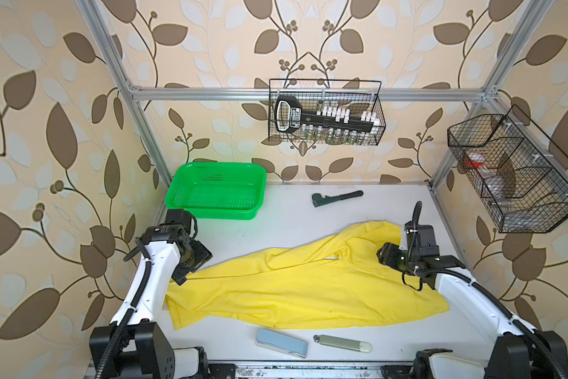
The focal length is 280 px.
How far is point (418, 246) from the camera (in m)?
0.68
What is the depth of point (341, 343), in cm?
81.1
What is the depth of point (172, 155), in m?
1.16
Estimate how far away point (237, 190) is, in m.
1.21
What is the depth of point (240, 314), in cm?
86.6
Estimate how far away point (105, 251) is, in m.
0.82
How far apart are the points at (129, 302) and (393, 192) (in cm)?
107.2
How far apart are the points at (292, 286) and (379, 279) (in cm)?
29.6
